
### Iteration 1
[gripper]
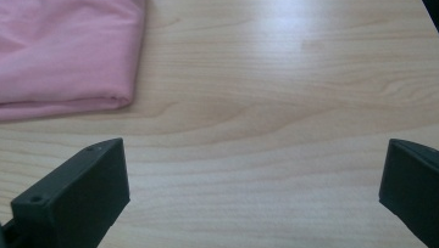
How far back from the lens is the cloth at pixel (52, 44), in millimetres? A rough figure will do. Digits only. 209

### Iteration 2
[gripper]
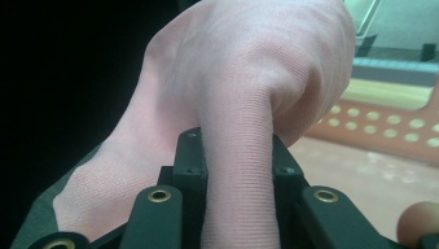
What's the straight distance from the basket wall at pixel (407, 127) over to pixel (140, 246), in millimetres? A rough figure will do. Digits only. 244
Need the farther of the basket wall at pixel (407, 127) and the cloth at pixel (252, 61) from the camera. basket wall
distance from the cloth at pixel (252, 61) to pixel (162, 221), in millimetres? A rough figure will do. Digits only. 53
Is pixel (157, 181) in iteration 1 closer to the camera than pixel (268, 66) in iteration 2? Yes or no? No.
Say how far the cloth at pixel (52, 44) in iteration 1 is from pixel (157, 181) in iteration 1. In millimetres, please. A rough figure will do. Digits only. 142
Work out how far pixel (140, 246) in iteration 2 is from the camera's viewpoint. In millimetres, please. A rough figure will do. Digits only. 53
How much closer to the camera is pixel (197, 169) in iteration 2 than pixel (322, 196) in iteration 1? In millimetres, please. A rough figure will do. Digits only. 63
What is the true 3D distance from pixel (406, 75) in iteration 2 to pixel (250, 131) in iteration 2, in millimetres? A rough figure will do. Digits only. 185
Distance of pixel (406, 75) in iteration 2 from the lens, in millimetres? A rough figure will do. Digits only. 210
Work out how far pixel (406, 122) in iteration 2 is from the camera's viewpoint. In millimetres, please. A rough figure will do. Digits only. 230
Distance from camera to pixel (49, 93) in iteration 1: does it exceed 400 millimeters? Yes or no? No.
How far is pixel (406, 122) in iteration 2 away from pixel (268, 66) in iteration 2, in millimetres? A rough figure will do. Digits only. 196
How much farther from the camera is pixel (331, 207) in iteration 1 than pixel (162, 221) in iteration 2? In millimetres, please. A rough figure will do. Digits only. 77
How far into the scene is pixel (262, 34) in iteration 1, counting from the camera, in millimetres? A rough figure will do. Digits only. 219
